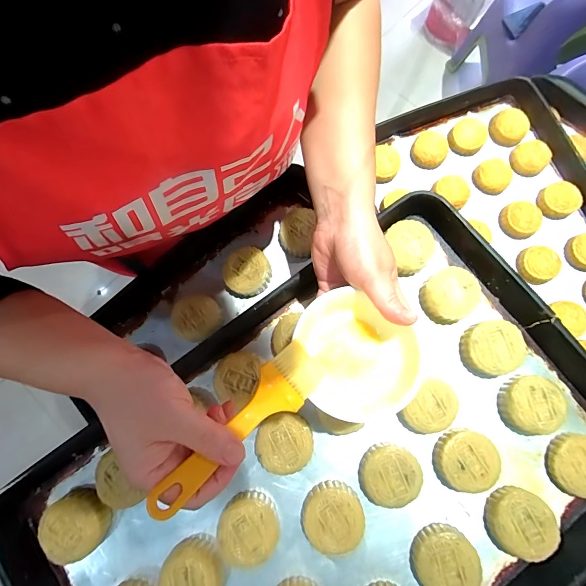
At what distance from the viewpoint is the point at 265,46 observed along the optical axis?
180mm

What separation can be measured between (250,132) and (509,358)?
0.36 meters

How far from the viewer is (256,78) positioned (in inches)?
7.51

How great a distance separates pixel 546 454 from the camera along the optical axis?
0.39m

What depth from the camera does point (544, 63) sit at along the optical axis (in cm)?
99.5

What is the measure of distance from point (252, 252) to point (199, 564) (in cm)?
34.2

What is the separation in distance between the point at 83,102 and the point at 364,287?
0.728 ft

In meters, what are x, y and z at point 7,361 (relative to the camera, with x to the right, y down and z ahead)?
(-0.194, 0.047, 0.238)

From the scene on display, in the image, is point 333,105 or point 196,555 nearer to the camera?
point 333,105

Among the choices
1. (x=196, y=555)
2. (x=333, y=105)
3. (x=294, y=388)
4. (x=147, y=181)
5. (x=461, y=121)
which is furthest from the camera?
(x=461, y=121)

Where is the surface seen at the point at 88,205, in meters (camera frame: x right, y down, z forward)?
(-0.120, -0.051, 0.206)

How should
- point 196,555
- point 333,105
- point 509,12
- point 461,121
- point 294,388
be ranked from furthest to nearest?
point 509,12, point 461,121, point 196,555, point 333,105, point 294,388

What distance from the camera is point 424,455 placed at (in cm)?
40.0

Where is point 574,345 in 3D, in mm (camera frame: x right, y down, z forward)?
(301, 56, 374)

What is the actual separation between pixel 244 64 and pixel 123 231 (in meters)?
0.13

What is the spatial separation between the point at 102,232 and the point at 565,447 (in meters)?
0.49

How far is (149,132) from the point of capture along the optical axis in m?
0.19

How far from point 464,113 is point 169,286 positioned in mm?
665

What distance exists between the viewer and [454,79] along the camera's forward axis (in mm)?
1359

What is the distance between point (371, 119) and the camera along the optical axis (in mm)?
322

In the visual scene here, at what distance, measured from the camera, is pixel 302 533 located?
379mm

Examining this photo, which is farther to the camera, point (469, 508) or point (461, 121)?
point (461, 121)

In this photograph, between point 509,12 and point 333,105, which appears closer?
point 333,105
